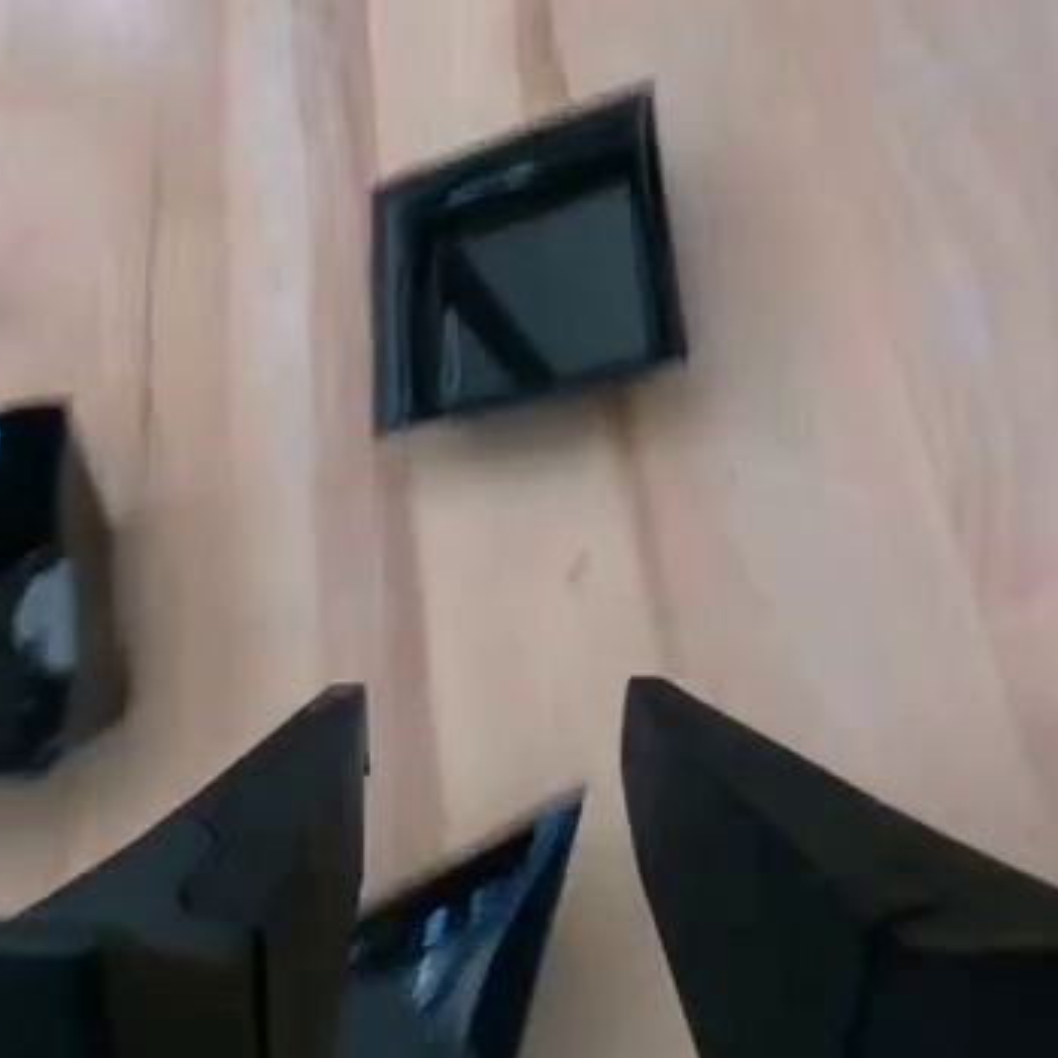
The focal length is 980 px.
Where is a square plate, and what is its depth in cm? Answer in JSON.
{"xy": [532, 265], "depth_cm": 20.0}
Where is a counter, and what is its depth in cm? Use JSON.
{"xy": [938, 395], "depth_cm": 16.2}
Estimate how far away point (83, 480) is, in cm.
22.5
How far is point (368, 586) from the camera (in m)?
0.20
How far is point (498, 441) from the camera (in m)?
0.20
